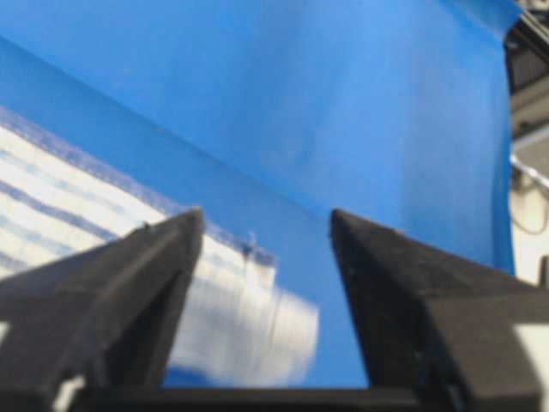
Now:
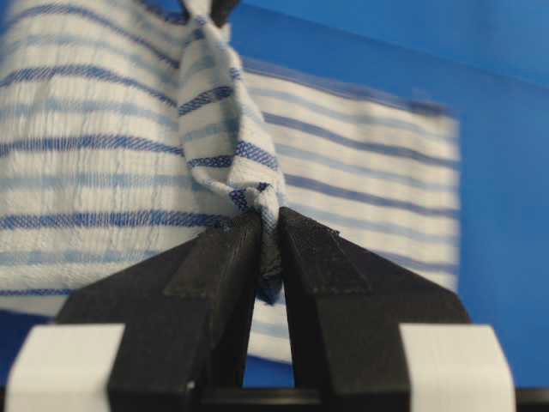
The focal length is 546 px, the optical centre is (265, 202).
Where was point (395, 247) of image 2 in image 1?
moved
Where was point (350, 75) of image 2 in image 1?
[195, 189]
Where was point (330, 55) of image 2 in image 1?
[181, 164]
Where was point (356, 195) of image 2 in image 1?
hidden
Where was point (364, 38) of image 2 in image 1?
[219, 154]
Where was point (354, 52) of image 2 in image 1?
[206, 167]
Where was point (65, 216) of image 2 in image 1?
out of view
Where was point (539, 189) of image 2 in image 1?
[342, 341]
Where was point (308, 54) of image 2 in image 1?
[159, 157]
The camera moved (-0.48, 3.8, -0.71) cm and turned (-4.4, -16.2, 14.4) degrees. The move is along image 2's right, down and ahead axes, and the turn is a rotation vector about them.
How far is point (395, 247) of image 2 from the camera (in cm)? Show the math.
Match in image 1: it moved, so can't triangulate
Estimated depth ≈ 12.2 cm
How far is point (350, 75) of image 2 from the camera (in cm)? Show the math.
Match in image 1: (195, 189)
Lens distortion: small
With the camera's turn undone = (195, 189) rotated by (4.4, 16.2, -14.4) degrees = (343, 145)
Shift in y = 145 - 75 = 70 px
Pixels from centre = 145 - 202 = -57 px
Depth = (focal length · move down - pixels from centre · move ahead) / shift = (546 · 3.8 - (-57) · (-0.71)) / 70 = (2074.8 - 40.47) / 70 = 2034.33 / 70 = 29.1 cm
